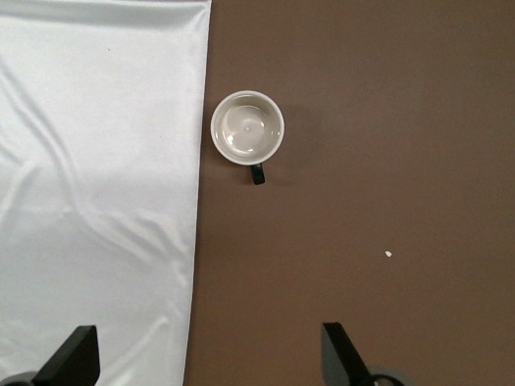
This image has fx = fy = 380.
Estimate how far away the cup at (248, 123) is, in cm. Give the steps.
Real span ≈ 10.3 cm
Endpoints: (233, 161), (261, 93)
Span in the image = √((261 - 233)² + (161 - 93)²) = 74 px
Distance = focal length × real span / span in the image = 380 × 10.3 / 74 = 52.9 cm
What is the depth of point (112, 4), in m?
0.550
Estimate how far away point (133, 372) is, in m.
0.628
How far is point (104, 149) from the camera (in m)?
0.580
